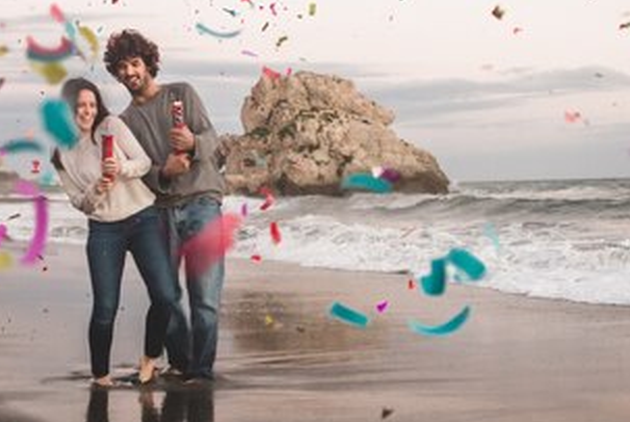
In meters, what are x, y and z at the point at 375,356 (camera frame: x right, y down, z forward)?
(0.39, 0.94, 7.01)

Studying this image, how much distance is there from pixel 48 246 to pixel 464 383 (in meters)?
13.1

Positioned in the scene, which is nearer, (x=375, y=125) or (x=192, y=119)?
(x=192, y=119)

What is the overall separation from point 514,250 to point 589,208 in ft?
43.9

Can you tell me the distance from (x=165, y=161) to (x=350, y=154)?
1234 inches

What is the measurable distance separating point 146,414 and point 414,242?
38.9ft

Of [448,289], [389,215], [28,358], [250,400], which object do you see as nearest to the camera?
[250,400]

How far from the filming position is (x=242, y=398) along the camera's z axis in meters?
5.64

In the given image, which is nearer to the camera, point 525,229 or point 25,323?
point 25,323

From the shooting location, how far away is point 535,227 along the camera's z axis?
21582 millimetres

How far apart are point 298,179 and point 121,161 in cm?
3098

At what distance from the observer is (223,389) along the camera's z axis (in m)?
5.90

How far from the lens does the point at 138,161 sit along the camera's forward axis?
229 inches

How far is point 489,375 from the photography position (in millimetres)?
6265

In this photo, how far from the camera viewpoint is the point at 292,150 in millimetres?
37359

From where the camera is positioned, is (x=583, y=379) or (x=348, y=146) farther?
(x=348, y=146)

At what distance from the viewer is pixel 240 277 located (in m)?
12.8

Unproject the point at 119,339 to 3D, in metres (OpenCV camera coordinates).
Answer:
(-1.41, 0.92, 7.79)

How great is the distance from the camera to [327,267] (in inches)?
575

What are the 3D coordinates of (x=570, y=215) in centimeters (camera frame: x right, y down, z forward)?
(620, 9, 2593)

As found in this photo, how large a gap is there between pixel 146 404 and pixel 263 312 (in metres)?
3.99

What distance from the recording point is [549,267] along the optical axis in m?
12.7

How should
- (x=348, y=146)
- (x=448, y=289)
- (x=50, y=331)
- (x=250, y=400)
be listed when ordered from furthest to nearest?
(x=348, y=146) → (x=448, y=289) → (x=50, y=331) → (x=250, y=400)
